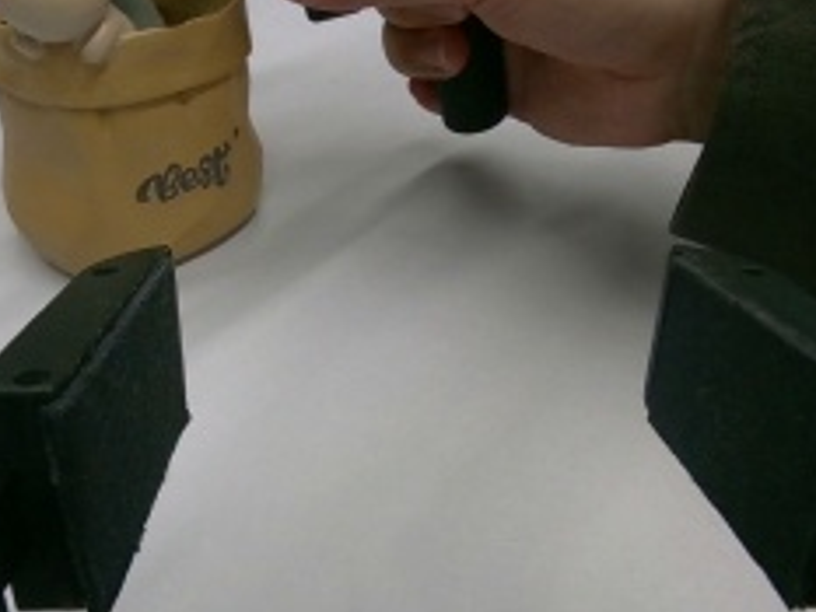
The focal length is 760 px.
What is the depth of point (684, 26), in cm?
20.4
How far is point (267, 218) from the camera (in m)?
0.277
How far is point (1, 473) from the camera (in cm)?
7.7
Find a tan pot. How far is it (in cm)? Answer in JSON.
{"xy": [131, 134], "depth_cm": 21.5}
